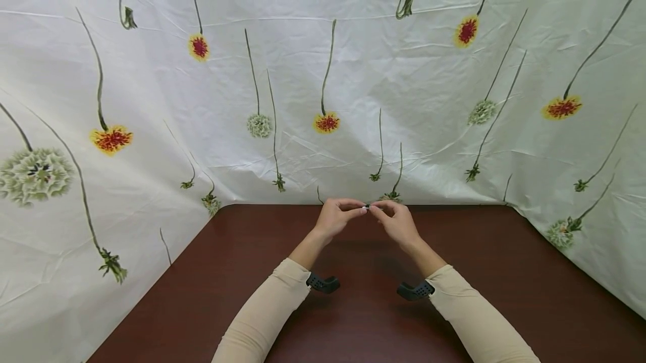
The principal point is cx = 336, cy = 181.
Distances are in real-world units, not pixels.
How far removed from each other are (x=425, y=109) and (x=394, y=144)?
0.412 ft

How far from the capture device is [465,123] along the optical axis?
26.54 inches

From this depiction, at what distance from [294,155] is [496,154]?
60.2cm

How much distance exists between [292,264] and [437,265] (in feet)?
0.896

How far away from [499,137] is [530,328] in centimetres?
53.7

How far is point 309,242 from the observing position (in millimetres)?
485

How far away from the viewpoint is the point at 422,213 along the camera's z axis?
0.896 metres

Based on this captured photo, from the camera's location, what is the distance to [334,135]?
0.655 m

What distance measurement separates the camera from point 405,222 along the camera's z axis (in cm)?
50.8

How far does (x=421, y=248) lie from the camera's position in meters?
0.475

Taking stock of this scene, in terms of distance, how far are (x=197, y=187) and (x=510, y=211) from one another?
3.310ft

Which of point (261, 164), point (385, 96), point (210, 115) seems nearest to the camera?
point (385, 96)

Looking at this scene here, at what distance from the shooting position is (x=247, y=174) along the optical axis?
2.552ft

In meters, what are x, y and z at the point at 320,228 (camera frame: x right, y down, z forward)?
(-0.032, 0.107, 0.501)

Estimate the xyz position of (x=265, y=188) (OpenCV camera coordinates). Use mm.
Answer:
(-233, 26, 810)

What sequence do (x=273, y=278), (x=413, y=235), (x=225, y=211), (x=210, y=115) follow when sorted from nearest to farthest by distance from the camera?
(x=273, y=278)
(x=413, y=235)
(x=210, y=115)
(x=225, y=211)

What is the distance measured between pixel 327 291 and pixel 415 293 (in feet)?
0.529

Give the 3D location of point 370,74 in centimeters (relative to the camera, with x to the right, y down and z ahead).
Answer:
(8.5, -28.6, 58.6)

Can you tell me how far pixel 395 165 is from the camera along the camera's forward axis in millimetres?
697

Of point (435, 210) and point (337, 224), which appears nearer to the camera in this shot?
point (337, 224)

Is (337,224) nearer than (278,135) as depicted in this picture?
Yes

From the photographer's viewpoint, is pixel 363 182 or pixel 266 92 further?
pixel 363 182

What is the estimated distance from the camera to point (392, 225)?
508 millimetres
